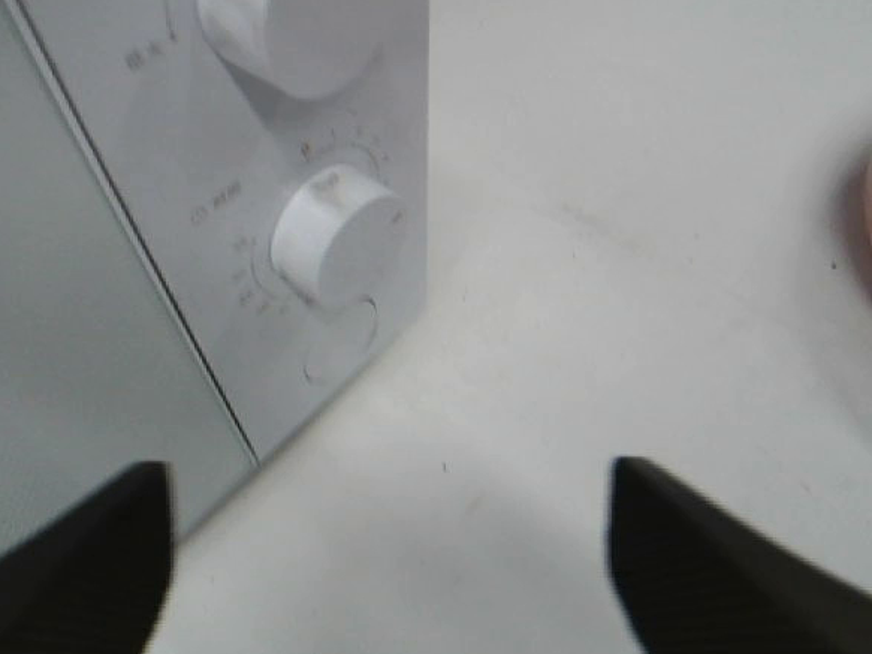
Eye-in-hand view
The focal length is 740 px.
**Question:** Gripper needs to go left or right to reach the round button at (337, 343)?
**Answer:** left

**Question:** In the direction the gripper is pointing, how far off is the round button at (337, 343), in cm?
**Answer:** around 14.7 centimeters

